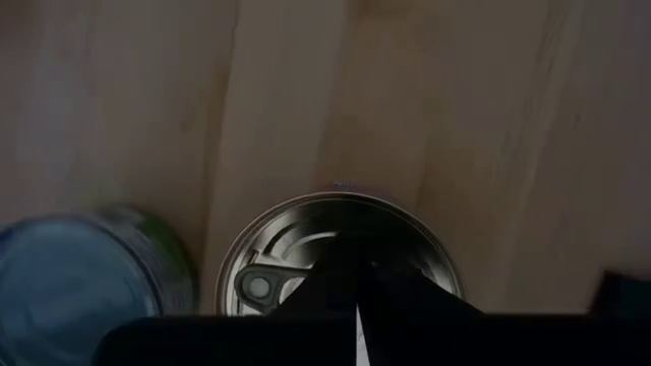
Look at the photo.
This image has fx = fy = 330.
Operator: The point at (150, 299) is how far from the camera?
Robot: 0.134 m or so.
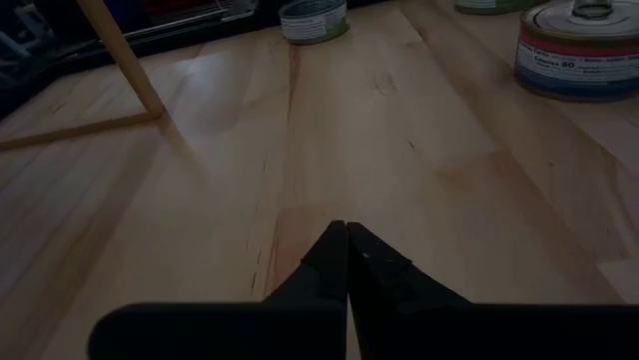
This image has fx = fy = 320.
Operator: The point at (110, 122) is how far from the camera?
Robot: 0.317 m or so.
